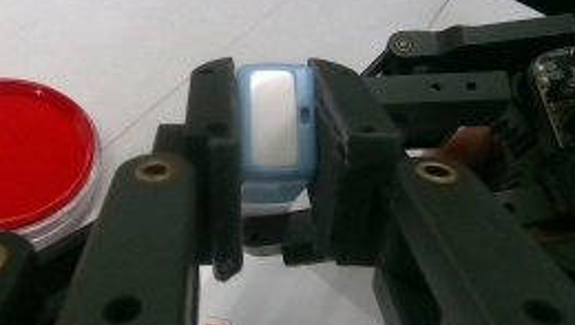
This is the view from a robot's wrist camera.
Q: When you look at this picture and think about how far things are from the camera, which would you say is nearer, pixel (312, 144) or pixel (401, 219)?
A: Pixel (401, 219)
Q: I want to know how far pixel (549, 195) is from the camera.
A: 13.4cm
Q: Tell me the distance between pixel (36, 244) and pixel (312, 144).
A: 13.0cm
Q: From the camera's point of view, is pixel (208, 284) more than 30cm away? Answer yes or no.
A: No
